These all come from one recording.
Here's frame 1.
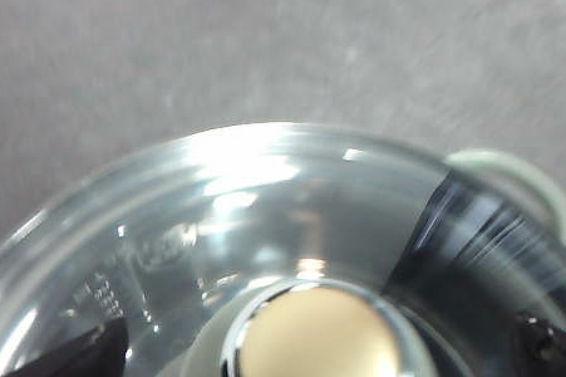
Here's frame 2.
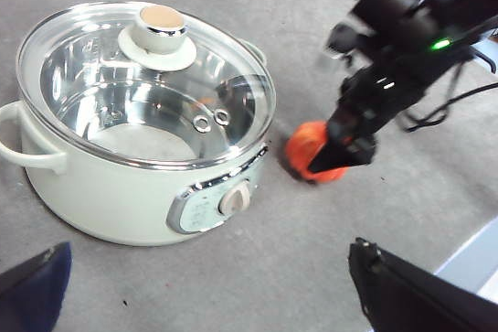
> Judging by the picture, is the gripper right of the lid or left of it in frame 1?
left
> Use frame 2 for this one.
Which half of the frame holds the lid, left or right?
left
